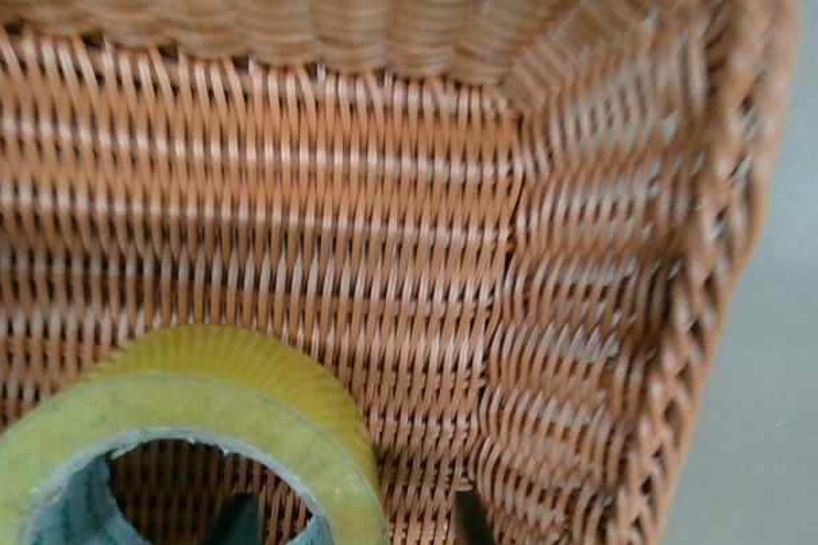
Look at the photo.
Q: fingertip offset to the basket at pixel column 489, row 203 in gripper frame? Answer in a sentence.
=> Move 0.044 metres to the right, 0.099 metres up and 0.021 metres forward.
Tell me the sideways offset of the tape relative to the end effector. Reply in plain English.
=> 0.081 metres to the left to line up with the tape.
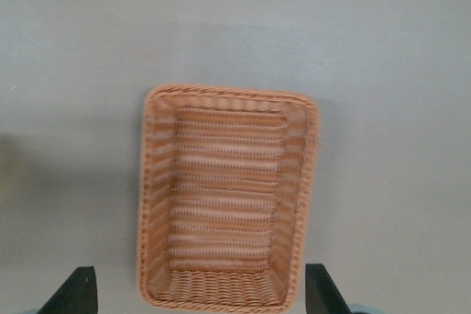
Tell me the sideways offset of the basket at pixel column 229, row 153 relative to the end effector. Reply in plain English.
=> 0.021 metres to the right to line up with the basket.
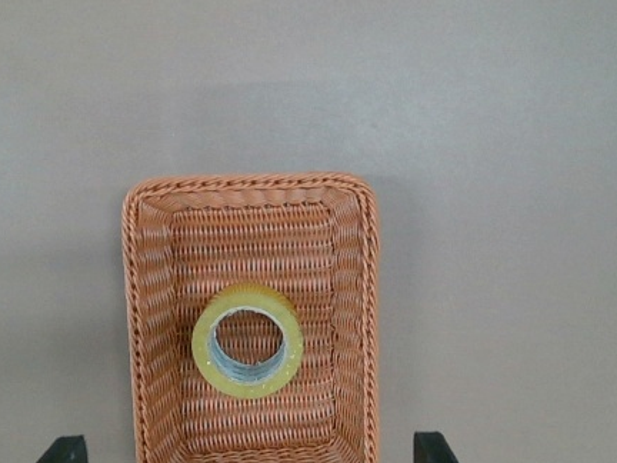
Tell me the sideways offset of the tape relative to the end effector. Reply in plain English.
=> 0.037 metres to the left to line up with the tape.
